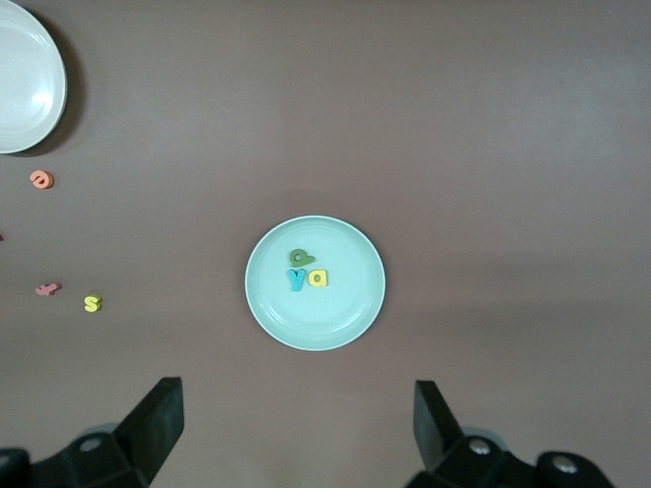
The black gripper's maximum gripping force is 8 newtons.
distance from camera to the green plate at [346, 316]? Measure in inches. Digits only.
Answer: 22.9
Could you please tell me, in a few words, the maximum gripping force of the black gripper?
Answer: 8 newtons
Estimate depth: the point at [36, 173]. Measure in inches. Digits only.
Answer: 22.2
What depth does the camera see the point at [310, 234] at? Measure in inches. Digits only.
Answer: 22.3
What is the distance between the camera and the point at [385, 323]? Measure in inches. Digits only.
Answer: 23.3
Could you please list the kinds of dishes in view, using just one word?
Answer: Plates
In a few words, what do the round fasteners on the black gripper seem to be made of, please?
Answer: Shiny metal
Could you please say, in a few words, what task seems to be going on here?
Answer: Putting letters on a plate
